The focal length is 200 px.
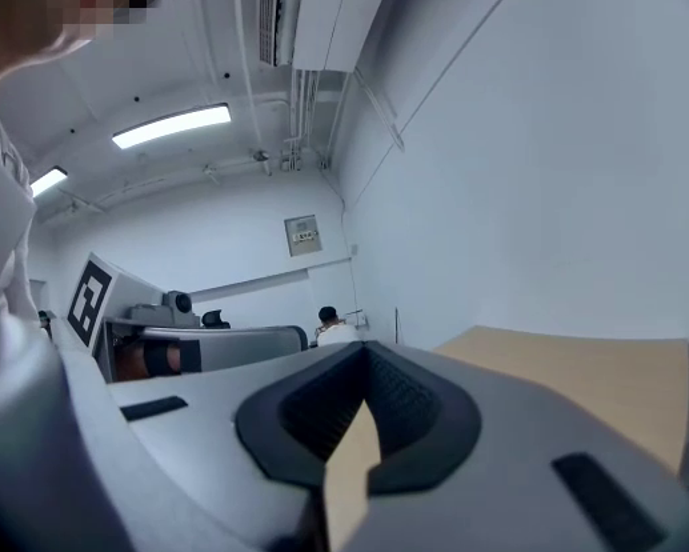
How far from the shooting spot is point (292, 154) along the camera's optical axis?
2.422 metres

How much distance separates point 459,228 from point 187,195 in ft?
11.322

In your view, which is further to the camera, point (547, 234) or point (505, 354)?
point (505, 354)

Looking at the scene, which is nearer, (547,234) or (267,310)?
(547,234)

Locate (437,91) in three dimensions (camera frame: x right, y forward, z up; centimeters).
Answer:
(48.3, 73.4, 97.0)

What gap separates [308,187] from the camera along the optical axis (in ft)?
9.279

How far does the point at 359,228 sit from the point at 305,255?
2.816 feet

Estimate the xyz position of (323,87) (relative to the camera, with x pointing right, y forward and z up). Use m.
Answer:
(-0.268, 1.556, 1.924)

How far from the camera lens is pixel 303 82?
1.350 m

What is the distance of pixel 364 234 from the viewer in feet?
7.675

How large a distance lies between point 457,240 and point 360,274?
1867 mm

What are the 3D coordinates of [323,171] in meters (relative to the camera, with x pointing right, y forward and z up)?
(-0.356, 2.869, 1.612)

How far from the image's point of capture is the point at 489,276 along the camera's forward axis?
33.89 inches

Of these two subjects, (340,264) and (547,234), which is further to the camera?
(340,264)

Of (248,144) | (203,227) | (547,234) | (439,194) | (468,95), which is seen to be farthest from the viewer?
(203,227)

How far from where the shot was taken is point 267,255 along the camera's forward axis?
270.8cm

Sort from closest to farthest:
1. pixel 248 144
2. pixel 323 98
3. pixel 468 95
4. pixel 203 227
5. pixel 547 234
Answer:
pixel 547 234 < pixel 468 95 < pixel 323 98 < pixel 248 144 < pixel 203 227

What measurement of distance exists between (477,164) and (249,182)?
2.931 meters

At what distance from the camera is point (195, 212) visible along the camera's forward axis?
249.6 centimetres

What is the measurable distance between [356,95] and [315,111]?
1.961 ft

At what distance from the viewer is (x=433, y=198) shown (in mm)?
1088

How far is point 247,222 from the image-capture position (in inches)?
104.37

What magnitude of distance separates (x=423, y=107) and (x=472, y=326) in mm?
1345
